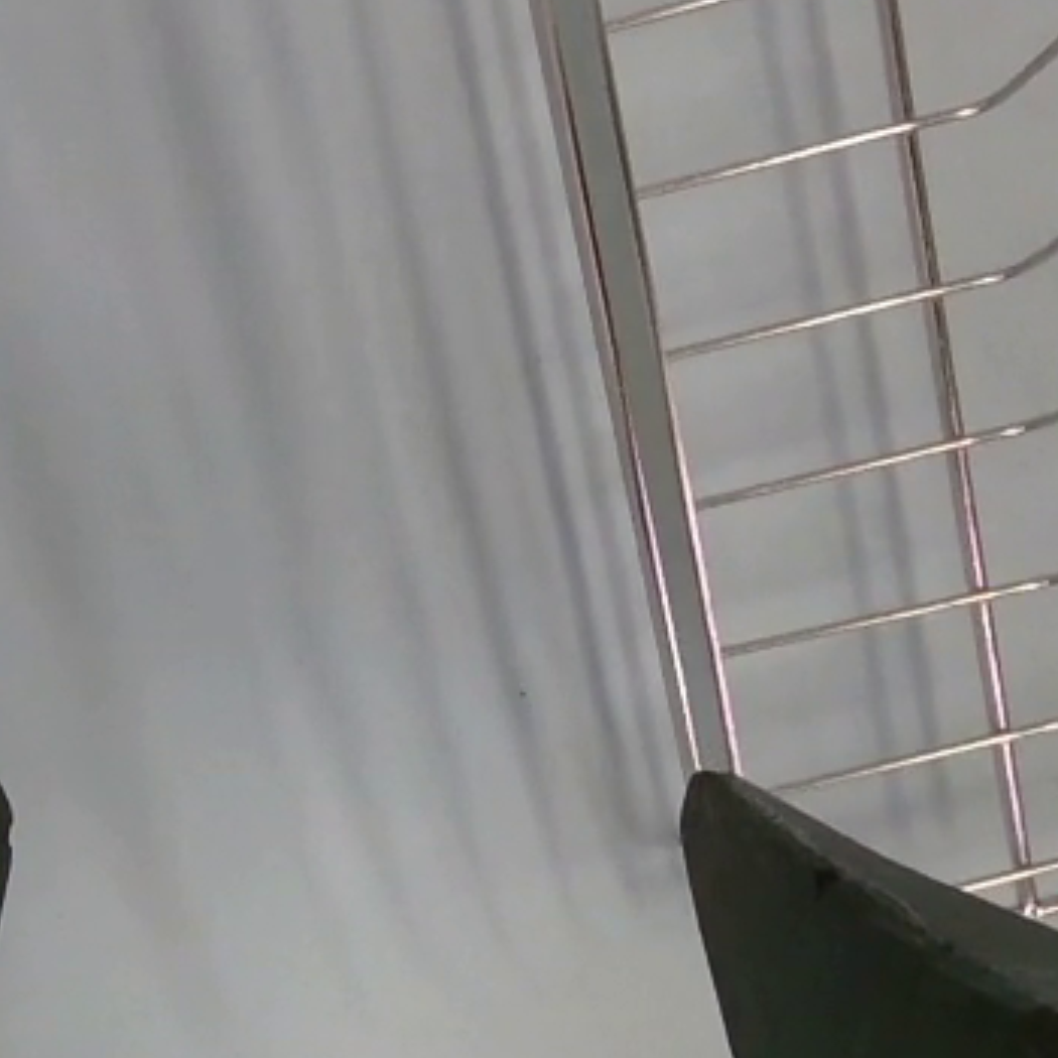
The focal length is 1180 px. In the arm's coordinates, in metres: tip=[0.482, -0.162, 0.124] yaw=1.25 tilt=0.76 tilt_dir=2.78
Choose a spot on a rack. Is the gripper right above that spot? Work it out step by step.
Rack: pixel (645, 358)
Where the gripper would land: (327, 685)
Gap right in the image: about 0.066 m
Gap up in the image: about 0.068 m
Image right, in the arm's axes = (cos(yaw), sin(yaw)) = (cos(1.25), sin(1.25)) = (0.315, 0.949)
Image up, in the arm's axes = (-sin(yaw), cos(yaw)) = (-0.949, 0.315)
Move = gap right * image right + gap up * image up = 0.066 * (0.315, 0.949) + 0.068 * (-0.949, 0.315) = (-0.044, 0.084) m
New position = tip + move = (0.482, -0.162) + (-0.044, 0.084) = (0.438, -0.078) m
Length of the move = sqrt((-0.044)^2 + 0.084^2) = 0.095 m
Lined up (within 0.02 m)? 0.095 >= 0.02, so no
